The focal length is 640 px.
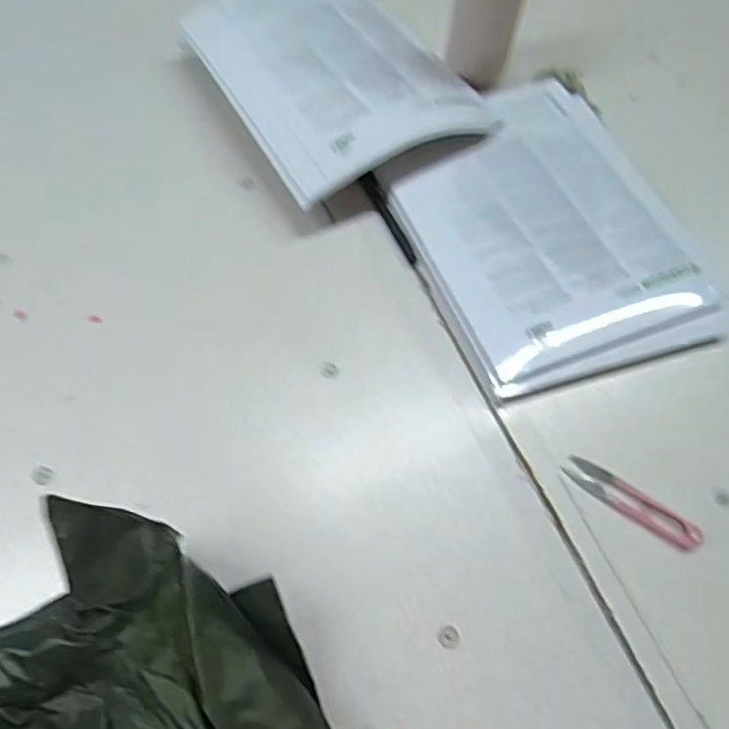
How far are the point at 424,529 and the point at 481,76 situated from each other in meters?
0.474

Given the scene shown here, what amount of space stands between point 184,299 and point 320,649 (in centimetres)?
31.3

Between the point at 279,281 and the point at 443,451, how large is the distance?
0.690ft

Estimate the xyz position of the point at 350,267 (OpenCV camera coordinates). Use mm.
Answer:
(-13, -88, 584)

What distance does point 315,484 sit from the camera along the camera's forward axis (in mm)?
495

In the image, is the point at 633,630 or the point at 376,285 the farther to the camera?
the point at 376,285

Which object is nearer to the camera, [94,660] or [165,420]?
[94,660]

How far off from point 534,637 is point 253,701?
0.656 feet

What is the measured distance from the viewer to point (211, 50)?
25.51 inches

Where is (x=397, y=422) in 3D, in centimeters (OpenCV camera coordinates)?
(2.6, 4.6, 51.6)

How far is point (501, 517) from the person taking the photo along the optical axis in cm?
48.9

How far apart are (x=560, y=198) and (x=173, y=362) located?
37.9 centimetres

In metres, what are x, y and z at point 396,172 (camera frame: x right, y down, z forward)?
(0.030, -0.183, 0.617)

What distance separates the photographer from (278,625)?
40.1 centimetres

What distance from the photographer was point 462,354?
0.547m

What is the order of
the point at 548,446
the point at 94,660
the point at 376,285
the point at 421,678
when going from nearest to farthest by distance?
1. the point at 94,660
2. the point at 421,678
3. the point at 548,446
4. the point at 376,285

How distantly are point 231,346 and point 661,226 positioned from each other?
402mm

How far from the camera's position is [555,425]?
1.719 ft

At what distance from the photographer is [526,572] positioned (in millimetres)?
472

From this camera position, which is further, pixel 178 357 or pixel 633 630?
pixel 178 357

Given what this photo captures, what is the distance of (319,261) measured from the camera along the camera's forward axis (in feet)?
1.924

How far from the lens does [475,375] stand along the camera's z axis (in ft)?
1.765

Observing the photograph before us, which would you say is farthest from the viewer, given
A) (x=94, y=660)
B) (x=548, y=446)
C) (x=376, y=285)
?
(x=376, y=285)
